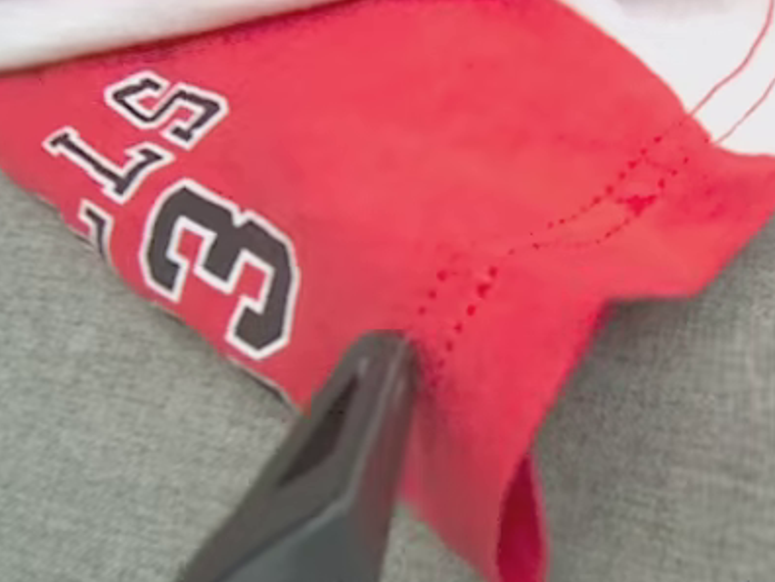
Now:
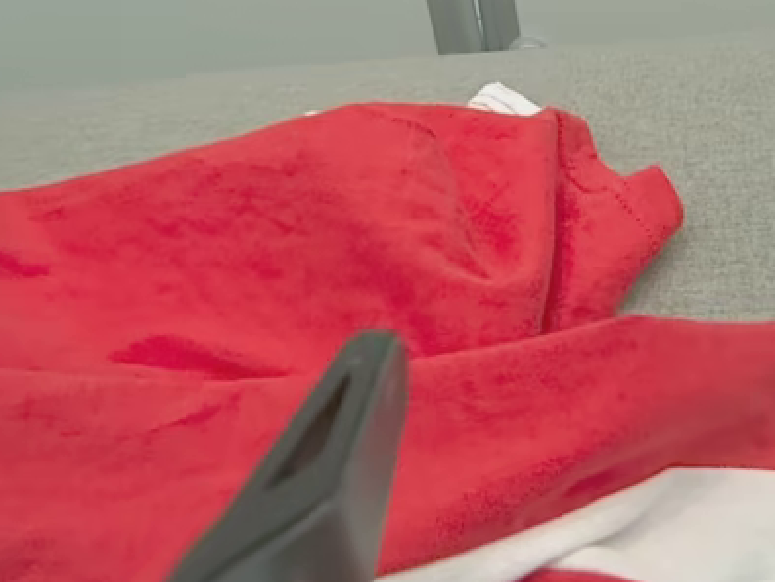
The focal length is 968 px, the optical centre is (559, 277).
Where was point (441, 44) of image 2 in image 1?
out of view
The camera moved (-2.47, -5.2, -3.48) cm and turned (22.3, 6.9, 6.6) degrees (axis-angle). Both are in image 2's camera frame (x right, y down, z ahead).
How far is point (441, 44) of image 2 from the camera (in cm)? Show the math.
In image 1: out of view, so can't triangulate
Depth by eye: about 81.0 cm
